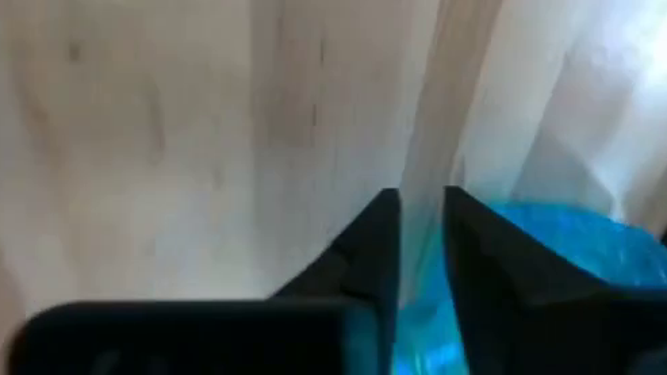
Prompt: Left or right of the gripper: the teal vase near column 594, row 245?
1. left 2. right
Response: 2. right

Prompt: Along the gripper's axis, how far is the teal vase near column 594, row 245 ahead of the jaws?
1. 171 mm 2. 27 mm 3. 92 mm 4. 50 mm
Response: 2. 27 mm

